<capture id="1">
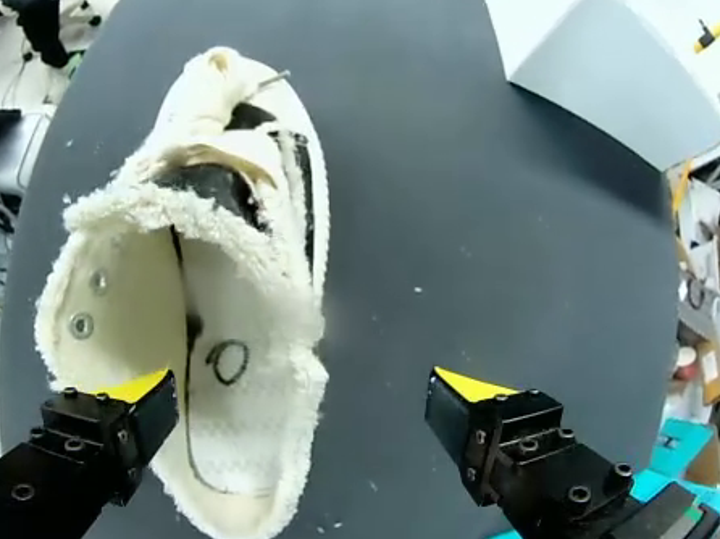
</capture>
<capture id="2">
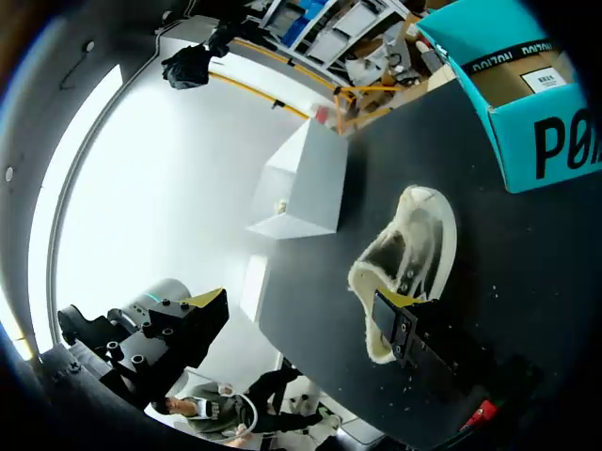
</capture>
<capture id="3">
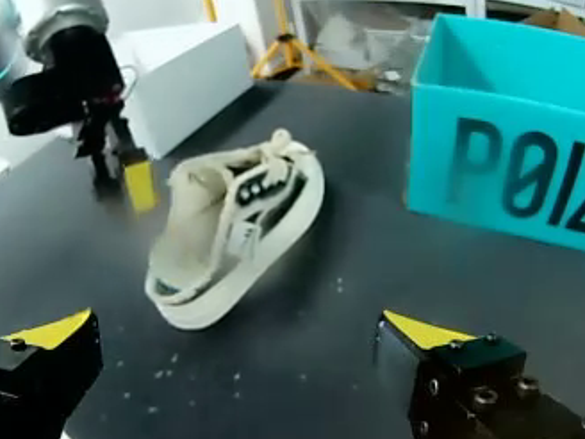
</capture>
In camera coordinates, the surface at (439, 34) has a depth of 48 cm.
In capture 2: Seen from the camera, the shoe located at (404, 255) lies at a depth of 20 cm.
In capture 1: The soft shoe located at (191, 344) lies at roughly 16 cm from the camera.
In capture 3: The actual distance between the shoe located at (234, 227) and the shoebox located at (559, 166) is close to 32 cm.
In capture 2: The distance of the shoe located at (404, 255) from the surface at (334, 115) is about 239 cm.
